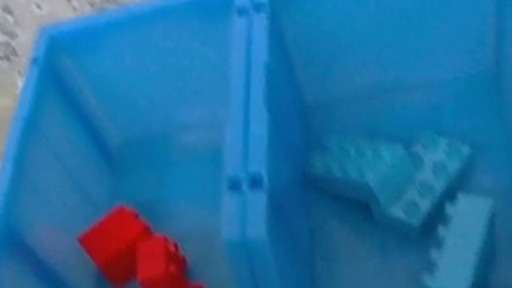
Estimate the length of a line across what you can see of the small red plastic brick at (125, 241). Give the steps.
True span ≈ 4.1 cm
Edge pixels: (98, 265), (147, 224)
Span in pixels = sqrt((147 - 98)^2 + (265 - 224)^2) = 64 px
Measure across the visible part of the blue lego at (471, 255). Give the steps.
True span ≈ 3.1 cm
Edge pixels: (438, 246), (491, 261)
Span in pixels = sqrt((491 - 438)^2 + (261 - 246)^2) = 55 px
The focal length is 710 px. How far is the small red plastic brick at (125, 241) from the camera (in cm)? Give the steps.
Distance = focal length * true span / span in pixels = 710 * 4.1 / 64 = 45.5 cm
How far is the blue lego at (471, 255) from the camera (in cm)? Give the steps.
Distance = focal length * true span / span in pixels = 710 * 3.1 / 55 = 40.0 cm
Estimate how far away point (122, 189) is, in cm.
52.8
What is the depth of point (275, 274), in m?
0.334
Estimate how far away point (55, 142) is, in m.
0.465
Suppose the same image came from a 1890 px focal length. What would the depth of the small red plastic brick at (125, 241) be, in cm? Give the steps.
Distance = focal length * true span / span in pixels = 1890 * 4.1 / 64 = 121.1 cm
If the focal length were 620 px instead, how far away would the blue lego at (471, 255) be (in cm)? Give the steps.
Distance = focal length * true span / span in pixels = 620 * 3.1 / 55 = 34.9 cm
